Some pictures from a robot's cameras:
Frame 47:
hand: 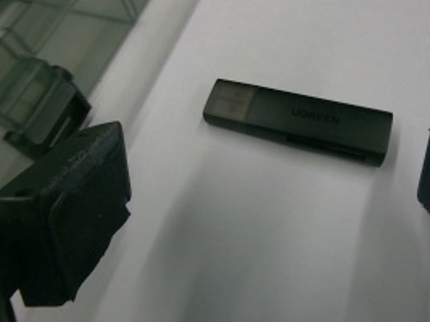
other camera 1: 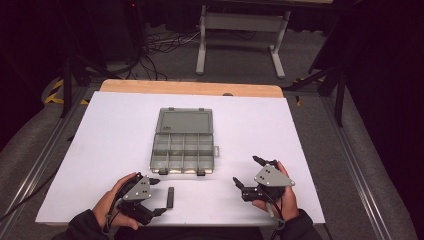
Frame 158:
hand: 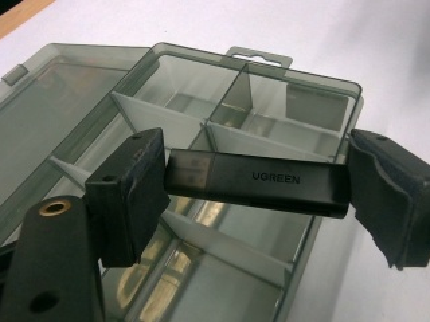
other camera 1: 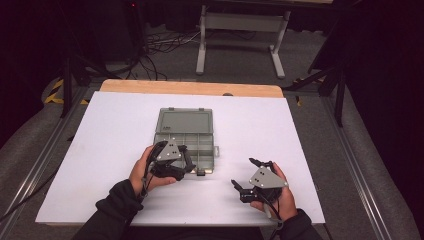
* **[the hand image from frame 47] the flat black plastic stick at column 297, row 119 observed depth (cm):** 12
